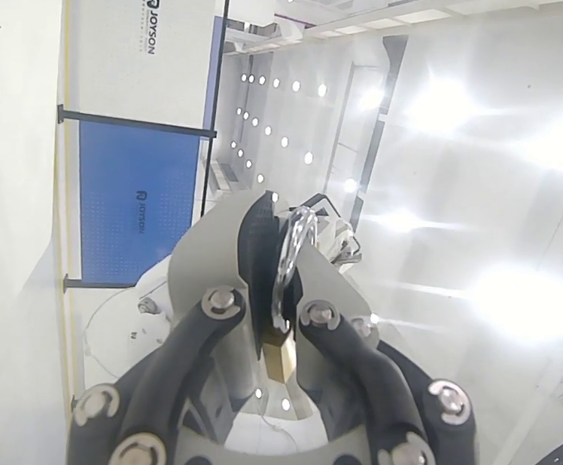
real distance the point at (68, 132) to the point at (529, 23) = 4.86 metres
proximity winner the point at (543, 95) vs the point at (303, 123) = the point at (543, 95)
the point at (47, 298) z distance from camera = 2.86 metres
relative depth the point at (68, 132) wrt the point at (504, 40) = -1.38 metres
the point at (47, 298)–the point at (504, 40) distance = 5.47 metres
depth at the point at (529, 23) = 3.85 metres
